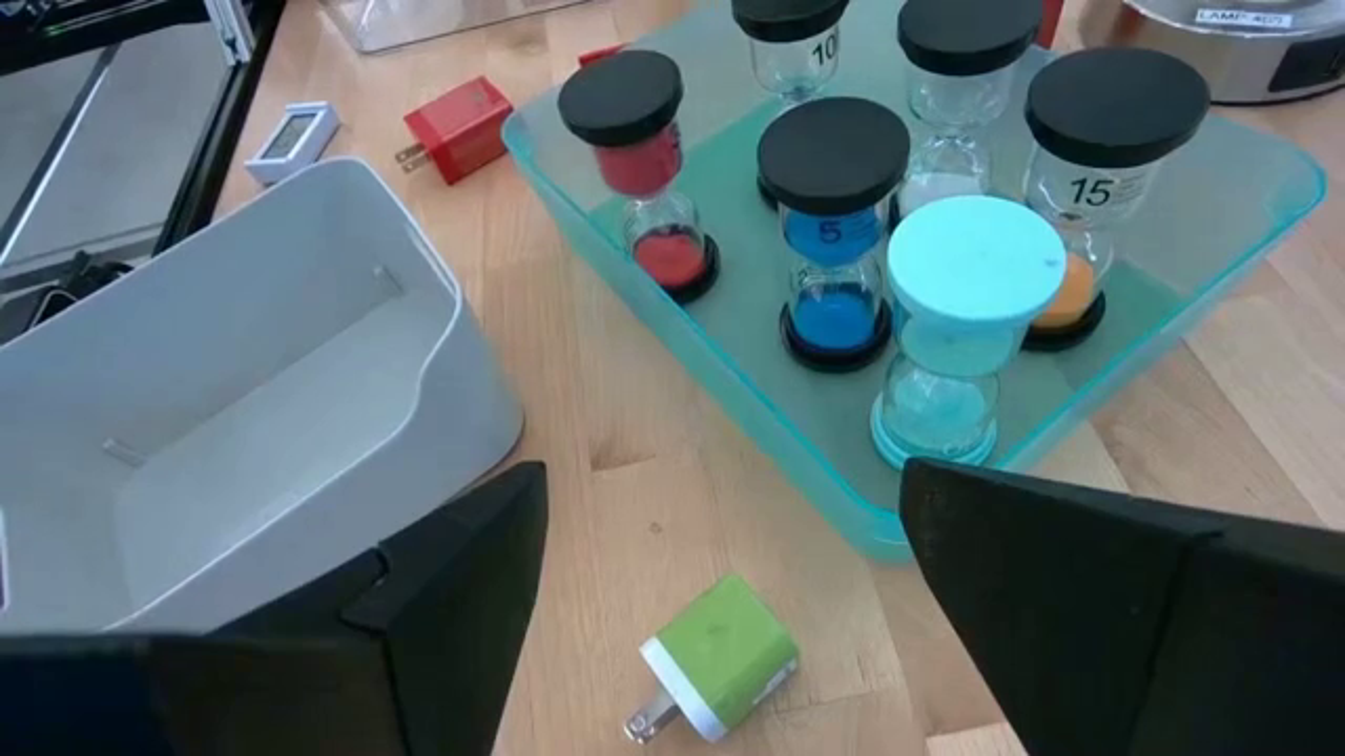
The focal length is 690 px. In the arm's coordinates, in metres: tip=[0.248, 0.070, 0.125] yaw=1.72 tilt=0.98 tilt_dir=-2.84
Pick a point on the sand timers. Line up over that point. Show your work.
Sand timers: at (967, 316)
Going straight down, the gripper lands at: (790, 651)
Offset right in the picture ≈ 0.056 m
Offset up in the picture ≈ 0.061 m
Picture right, in the arm's axes = (cos(yaw), sin(yaw)) = (cos(1.72), sin(1.72)) = (-0.149, 0.989)
Picture up, in the arm's axes = (-sin(yaw), cos(yaw)) = (-0.989, -0.149)
Move = offset right × picture right + offset up × picture up = 0.056 × (-0.149, 0.989) + 0.061 × (-0.989, -0.149) = (-0.069, 0.046) m
Target = tip + move = (0.248, 0.070) + (-0.069, 0.046) = (0.179, 0.116) m
Distance to move = √((-0.069)² + 0.046²) = 0.083 m
Lined up before the move (within 0.02 m)? 0.083 ≥ 0.02, so no
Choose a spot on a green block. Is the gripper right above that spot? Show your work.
Green block: at (715, 656)
Going straight down, the gripper lands at: (790, 651)
Offset right in the picture ≈ -0.022 m
Offset up in the picture ≈ -0.002 m
Picture right, in the arm's axes = (cos(yaw), sin(yaw)) = (cos(1.72), sin(1.72)) = (-0.149, 0.989)
Picture up, in the arm's axes = (-sin(yaw), cos(yaw)) = (-0.989, -0.149)
Move = offset right × picture right + offset up × picture up = -0.022 × (-0.149, 0.989) + (-0.002) × (-0.989, -0.149) = (0.005, -0.021) m
Target = tip + move = (0.248, 0.070) + (0.005, -0.021) = (0.253, 0.049) m
Distance to move = √(0.005² + (-0.021)²) = 0.022 m
Lined up (within 0.02 m)? 0.022 ≥ 0.02, so no
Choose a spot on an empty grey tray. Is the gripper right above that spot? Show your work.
Empty grey tray: at (232, 454)
Going straight down, the gripper lands at: (790, 651)
Offset right in the picture ≈ -0.253 m
Offset up in the picture ≈ 0.104 m
Picture right, in the arm's axes = (cos(yaw), sin(yaw)) = (cos(1.72), sin(1.72)) = (-0.149, 0.989)
Picture up, in the arm's axes = (-sin(yaw), cos(yaw)) = (-0.989, -0.149)
Move = offset right × picture right + offset up × picture up = -0.253 × (-0.149, 0.989) + 0.104 × (-0.989, -0.149) = (-0.065, -0.266) m
Target = tip + move = (0.248, 0.070) + (-0.065, -0.266) = (0.183, -0.196) m
Distance to move = √((-0.065)² + (-0.266)²) = 0.274 m
Lined up (within 0.02 m)? 0.274 ≥ 0.02, so no
